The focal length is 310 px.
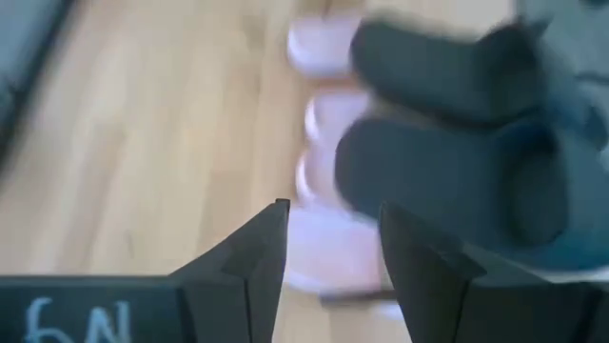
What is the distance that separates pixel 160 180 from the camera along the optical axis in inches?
13.47

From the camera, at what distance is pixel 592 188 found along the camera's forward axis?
22.0 centimetres

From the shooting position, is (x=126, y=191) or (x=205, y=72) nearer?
(x=126, y=191)

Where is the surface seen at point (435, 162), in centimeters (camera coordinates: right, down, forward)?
(10.2, -0.6, 24.2)

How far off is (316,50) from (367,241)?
0.956ft

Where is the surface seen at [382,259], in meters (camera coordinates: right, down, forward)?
(0.084, 0.098, 0.341)

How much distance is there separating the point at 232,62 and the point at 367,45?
0.739 ft

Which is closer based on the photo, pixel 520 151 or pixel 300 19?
pixel 520 151

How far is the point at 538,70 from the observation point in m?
0.248

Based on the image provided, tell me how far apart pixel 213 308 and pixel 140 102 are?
0.392 meters

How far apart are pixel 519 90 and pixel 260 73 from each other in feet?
1.014

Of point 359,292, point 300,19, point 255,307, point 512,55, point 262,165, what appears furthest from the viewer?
point 300,19

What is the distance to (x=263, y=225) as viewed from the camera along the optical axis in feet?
0.284

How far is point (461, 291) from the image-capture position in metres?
0.062

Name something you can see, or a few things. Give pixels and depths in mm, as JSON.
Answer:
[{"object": "slides", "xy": [447, 163], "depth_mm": 242}]

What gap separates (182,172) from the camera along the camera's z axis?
1.153 feet

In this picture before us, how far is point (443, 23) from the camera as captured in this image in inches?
23.07

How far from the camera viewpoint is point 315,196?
35.9 centimetres
